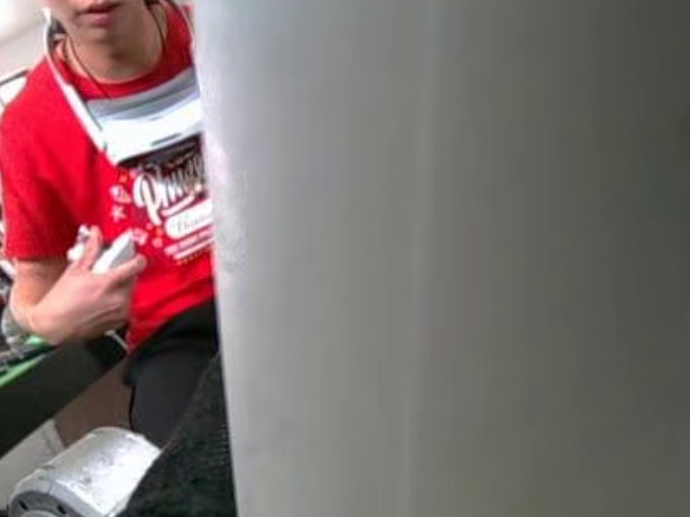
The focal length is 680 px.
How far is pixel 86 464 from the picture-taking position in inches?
11.07

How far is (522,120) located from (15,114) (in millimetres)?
1044

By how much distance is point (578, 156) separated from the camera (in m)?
0.05

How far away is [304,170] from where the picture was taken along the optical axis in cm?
5.6

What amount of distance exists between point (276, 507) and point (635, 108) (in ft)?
0.15

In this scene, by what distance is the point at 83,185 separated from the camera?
0.96 metres

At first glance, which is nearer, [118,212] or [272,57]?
[272,57]

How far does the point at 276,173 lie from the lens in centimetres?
5.7

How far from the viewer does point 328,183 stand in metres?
0.06

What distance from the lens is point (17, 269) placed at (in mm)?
967

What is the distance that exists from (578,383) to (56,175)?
1.01 metres

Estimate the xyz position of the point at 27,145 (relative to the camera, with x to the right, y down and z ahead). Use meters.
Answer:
(-0.439, -0.157, 0.957)

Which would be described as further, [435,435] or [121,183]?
[121,183]

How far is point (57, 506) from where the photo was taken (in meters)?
0.27

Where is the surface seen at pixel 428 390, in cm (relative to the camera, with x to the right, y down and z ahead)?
(0.7, 1.1, 5.4)

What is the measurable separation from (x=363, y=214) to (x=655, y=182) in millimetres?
22

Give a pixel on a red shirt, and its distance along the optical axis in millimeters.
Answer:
[113,190], 959 millimeters
